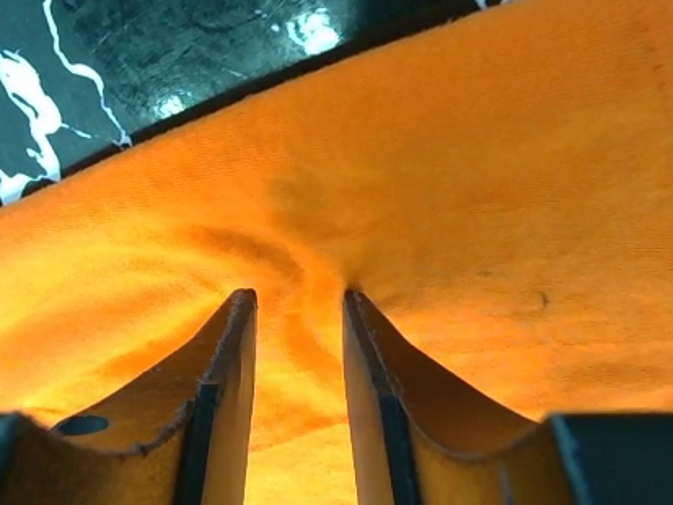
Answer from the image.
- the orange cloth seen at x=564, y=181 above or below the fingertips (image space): above
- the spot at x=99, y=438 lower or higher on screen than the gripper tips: lower
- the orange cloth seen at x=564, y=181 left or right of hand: right
